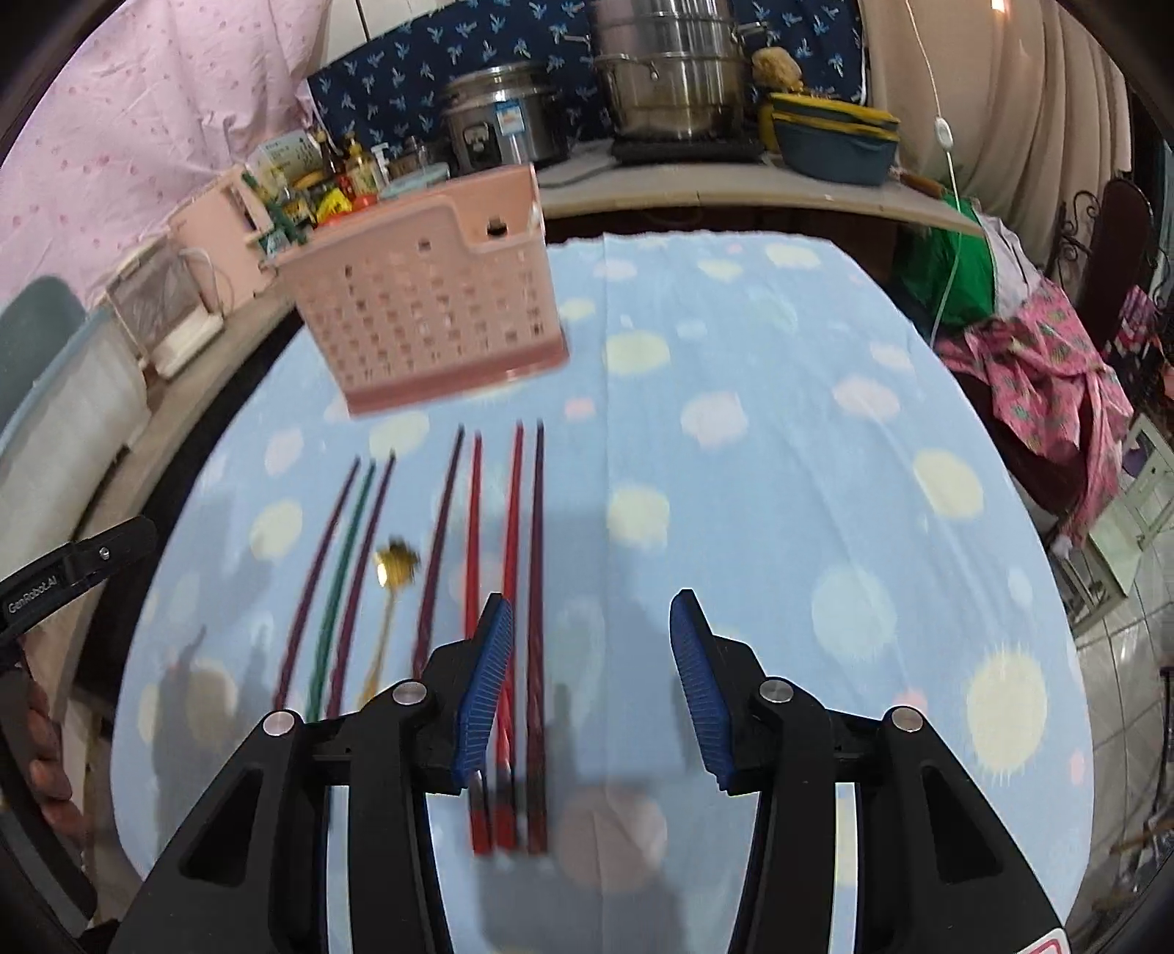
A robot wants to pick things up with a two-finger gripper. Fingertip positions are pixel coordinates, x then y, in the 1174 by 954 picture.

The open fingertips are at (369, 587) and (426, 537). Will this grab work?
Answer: Yes

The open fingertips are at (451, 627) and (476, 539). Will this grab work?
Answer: No

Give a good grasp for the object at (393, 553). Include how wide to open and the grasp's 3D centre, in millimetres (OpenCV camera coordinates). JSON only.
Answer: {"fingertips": [[362, 598], [433, 528]], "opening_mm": 57, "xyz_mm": [-106, 38, 234]}

